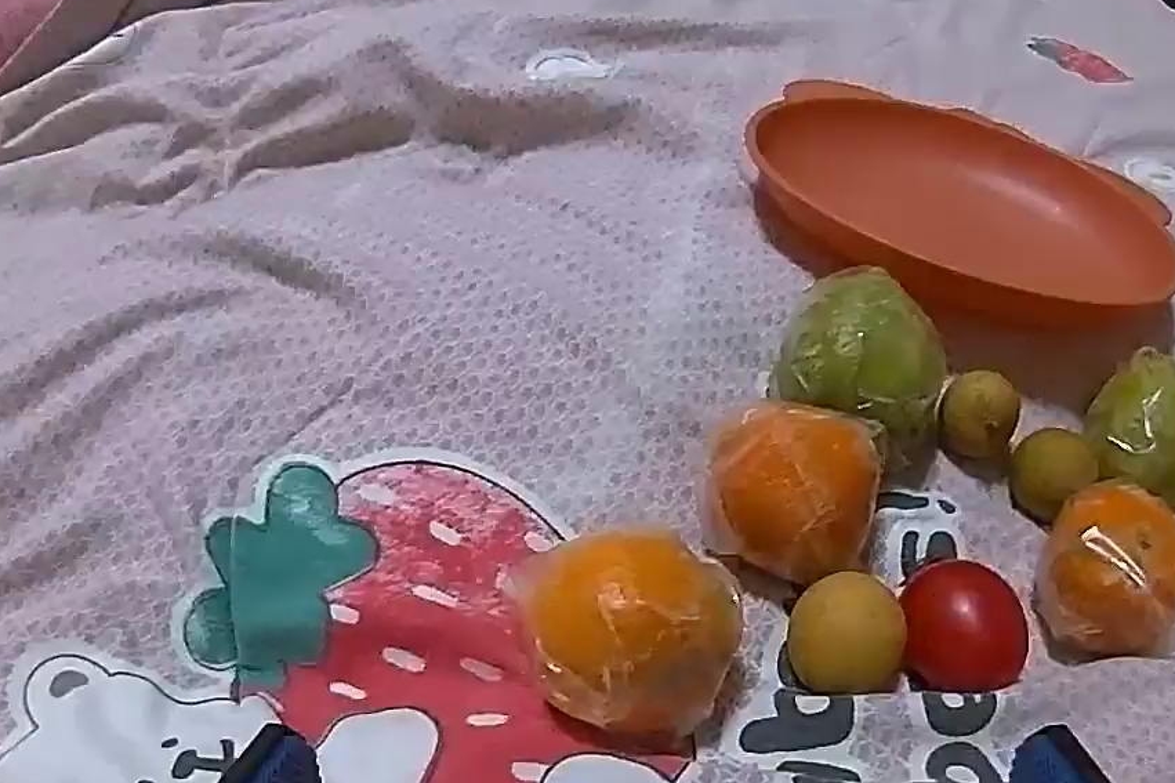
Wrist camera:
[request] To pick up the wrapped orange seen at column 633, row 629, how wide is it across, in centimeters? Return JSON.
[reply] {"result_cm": 4.0}
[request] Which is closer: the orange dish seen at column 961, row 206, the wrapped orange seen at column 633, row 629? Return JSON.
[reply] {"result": "wrapped orange"}
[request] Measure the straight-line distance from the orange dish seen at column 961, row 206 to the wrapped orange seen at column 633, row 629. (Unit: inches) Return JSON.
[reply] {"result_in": 8.9}
